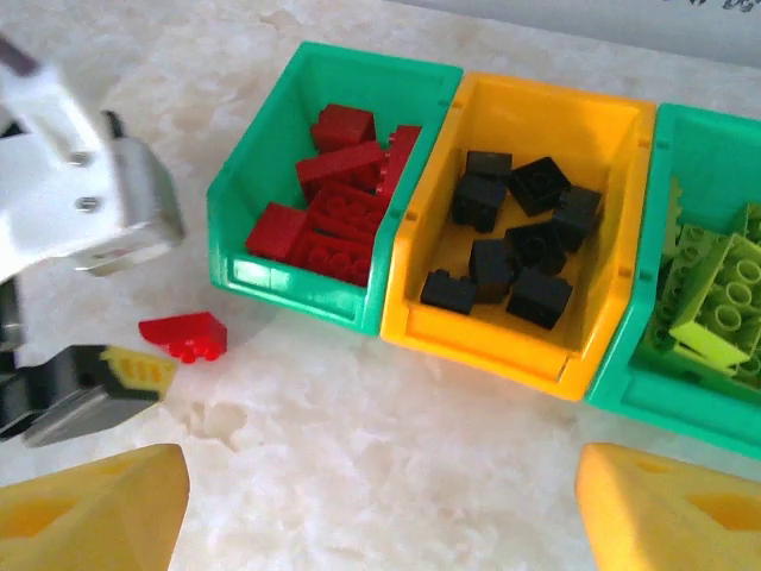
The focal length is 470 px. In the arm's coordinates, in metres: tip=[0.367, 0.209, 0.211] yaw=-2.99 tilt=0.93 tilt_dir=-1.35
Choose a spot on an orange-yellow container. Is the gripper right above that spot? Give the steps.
Orange-yellow container: pixel (500, 339)
Spot straight below the gripper: (417, 510)
Error right in the image ≈ 0.051 m
Error up in the image ≈ 0.084 m
Image right, in the arm's axes = (cos(yaw), sin(yaw)) = (cos(-2.99), sin(-2.99)) = (-0.989, -0.151)
Image up, in the arm's axes = (-sin(yaw), cos(yaw)) = (0.151, -0.989)
Move = error right × image right + error up × image up = 0.051 × (-0.989, -0.151) + 0.084 × (0.151, -0.989) = (-0.038, -0.091) m
New position = tip + move = (0.367, 0.209) + (-0.038, -0.091) = (0.329, 0.118) m
Length of the move = √((-0.038)² + (-0.091)²) = 0.099 m
Lined up (within 0.02 m)? 0.099 ≥ 0.02, so no
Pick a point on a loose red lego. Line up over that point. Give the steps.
Loose red lego: pixel (183, 334)
Spot straight below the gripper: (417, 510)
Error right in the image ≈ -0.142 m
Error up in the image ≈ 0.102 m
Image right, in the arm's axes = (cos(yaw), sin(yaw)) = (cos(-2.99), sin(-2.99)) = (-0.989, -0.151)
Image up, in the arm's axes = (-sin(yaw), cos(yaw)) = (0.151, -0.989)
Move = error right × image right + error up × image up = -0.142 × (-0.989, -0.151) + 0.102 × (0.151, -0.989) = (0.156, -0.079) m
New position = tip + move = (0.367, 0.209) + (0.156, -0.079) = (0.523, 0.130) m
Length of the move = √(0.156² + (-0.079)²) = 0.175 m
Lined up already (within 0.02 m)? 0.175 ≥ 0.02, so no
